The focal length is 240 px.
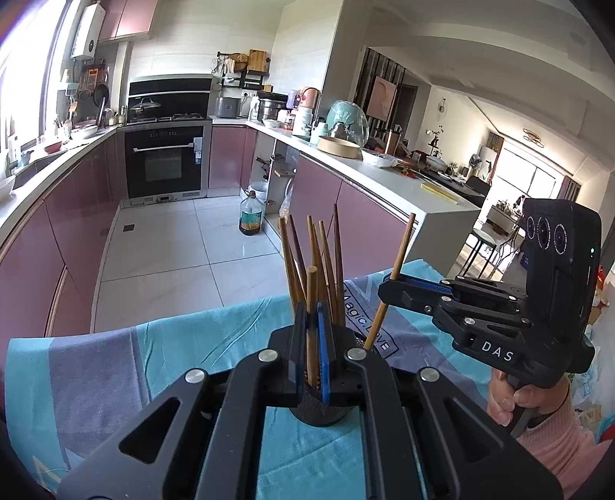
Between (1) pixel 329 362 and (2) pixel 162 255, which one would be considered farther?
(2) pixel 162 255

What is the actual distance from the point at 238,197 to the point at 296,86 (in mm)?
1252

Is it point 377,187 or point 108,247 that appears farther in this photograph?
point 108,247

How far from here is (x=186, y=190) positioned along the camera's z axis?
2073 mm

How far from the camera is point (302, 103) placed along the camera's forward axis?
5.067 ft

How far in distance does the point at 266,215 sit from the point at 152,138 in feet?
4.241

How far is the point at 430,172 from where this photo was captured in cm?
194.4

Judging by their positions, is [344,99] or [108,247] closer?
[108,247]

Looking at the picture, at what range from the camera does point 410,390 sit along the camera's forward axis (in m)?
0.065

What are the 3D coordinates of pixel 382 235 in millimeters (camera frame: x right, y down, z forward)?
(278, -48, 871)

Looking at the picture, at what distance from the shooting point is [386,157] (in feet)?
3.431

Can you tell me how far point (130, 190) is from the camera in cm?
171.8

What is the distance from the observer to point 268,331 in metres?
0.340

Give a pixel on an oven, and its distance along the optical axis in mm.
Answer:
(165,161), 1782 mm

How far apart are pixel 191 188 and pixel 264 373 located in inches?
94.83

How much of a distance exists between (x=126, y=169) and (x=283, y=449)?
234.3 centimetres

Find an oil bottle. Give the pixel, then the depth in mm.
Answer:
(251, 215), 1784 mm

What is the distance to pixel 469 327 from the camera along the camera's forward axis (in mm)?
112

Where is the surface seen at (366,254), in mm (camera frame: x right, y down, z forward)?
(235, 25, 965)

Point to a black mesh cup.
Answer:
(321, 413)
